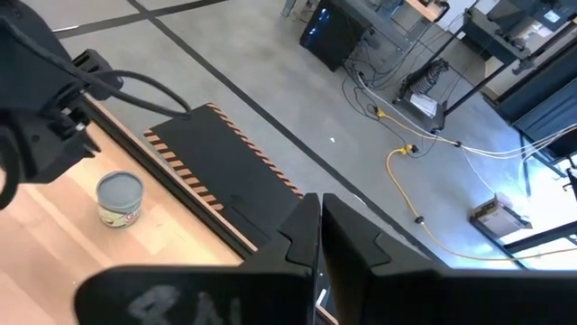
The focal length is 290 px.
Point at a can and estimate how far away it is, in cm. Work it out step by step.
Pixel: (119, 188)
Endpoints: (119, 171), (119, 227)
Size in the image = 227 - 171 = 56 px
Actual size ≈ 9.3 cm
Distance = focal length × actual size / size in the image = 290 × 9.3 / 56 = 48.2 cm
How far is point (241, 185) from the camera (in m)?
1.613
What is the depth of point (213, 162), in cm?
160.8
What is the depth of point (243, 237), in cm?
56.0
